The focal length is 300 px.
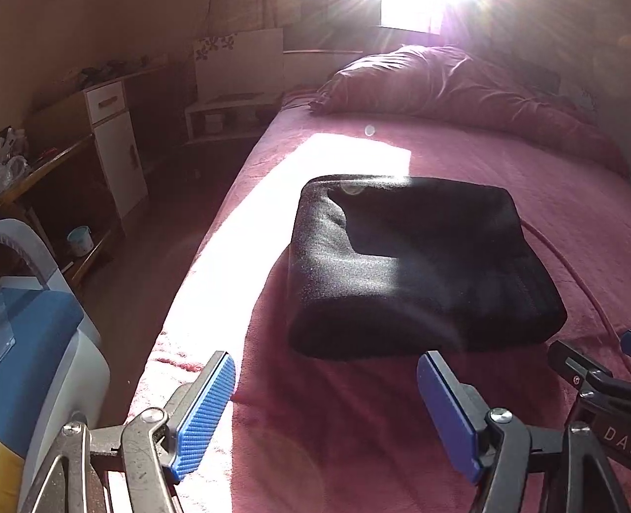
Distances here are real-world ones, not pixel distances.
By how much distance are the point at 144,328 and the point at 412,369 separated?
0.910m

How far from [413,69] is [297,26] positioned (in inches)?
40.51

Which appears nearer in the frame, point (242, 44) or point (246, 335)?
point (246, 335)

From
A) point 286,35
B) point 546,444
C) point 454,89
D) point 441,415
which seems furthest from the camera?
point 286,35

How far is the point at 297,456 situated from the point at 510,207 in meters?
0.386

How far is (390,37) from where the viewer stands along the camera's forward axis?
5.319ft

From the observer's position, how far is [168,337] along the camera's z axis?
31.4cm

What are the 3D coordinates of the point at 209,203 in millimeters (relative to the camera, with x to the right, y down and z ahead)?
(-557, -282, 1528)

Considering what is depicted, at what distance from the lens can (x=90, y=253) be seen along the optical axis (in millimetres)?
1040

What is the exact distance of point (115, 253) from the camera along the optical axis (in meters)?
1.203

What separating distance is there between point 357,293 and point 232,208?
1.222ft

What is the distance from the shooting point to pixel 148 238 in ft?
4.236

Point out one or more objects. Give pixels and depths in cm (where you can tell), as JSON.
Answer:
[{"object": "black pants", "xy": [410, 266]}, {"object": "pink bed cover", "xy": [381, 443], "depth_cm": 22.3}, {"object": "blue chair", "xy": [12, 335]}]

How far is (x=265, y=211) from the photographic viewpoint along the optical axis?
1.742ft

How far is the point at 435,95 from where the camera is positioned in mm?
1101

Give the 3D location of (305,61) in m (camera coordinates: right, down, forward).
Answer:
(-0.075, -1.279, 1.724)

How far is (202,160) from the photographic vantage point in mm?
1737

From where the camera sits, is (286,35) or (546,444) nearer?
(546,444)
